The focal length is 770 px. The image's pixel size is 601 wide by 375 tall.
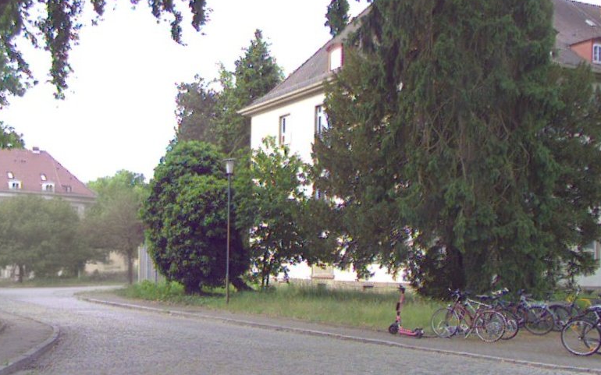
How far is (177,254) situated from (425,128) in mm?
11517

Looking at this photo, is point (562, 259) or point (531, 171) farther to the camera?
point (562, 259)

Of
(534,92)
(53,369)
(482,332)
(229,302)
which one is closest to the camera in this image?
(53,369)

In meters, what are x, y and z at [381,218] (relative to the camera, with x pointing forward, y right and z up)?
(25.63, 2.45, -0.99)

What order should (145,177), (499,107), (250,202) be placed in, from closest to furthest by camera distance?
(499,107) < (250,202) < (145,177)

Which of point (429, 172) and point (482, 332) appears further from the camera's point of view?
point (429, 172)

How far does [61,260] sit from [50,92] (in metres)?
43.8

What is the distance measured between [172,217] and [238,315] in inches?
376

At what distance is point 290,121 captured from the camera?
162 feet

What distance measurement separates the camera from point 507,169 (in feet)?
83.7

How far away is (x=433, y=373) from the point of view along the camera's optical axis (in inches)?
445

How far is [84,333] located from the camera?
16329 millimetres

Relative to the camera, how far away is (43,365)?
454 inches

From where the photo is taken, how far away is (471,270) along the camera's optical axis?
26103 millimetres

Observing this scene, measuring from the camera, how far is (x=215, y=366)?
11329 millimetres

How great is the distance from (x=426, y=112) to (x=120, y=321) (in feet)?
40.7

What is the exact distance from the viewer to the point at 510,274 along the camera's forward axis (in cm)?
2536

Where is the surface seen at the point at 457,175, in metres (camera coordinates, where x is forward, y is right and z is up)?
(24.86, 4.55, 0.31)

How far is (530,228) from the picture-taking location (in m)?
25.0

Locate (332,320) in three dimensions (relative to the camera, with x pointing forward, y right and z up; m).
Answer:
(22.49, 0.86, -3.65)

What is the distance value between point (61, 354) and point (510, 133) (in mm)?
16666

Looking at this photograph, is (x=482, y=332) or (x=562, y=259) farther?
(x=562, y=259)

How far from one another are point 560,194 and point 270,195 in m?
10.2
